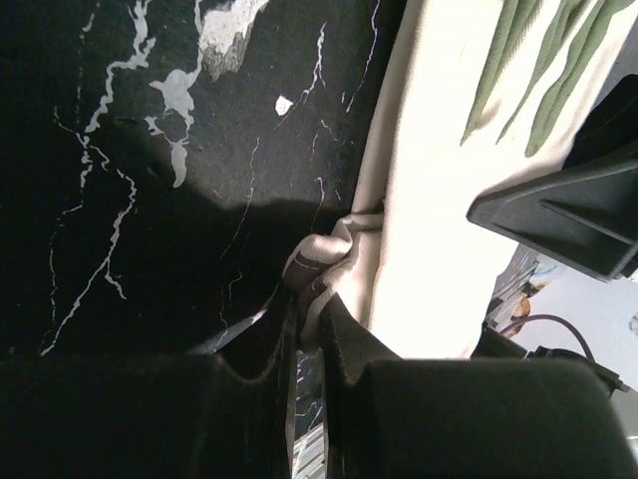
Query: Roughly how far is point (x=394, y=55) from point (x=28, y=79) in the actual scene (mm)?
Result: It's about 100 millimeters.
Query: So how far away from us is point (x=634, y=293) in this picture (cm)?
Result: 60.9 centimeters or so.
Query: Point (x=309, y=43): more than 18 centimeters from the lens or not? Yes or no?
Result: no
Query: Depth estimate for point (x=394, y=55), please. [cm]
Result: Approximately 12.4 centimeters.
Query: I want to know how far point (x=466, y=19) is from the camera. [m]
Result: Around 0.121 meters.
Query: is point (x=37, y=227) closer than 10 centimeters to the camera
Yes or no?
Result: yes
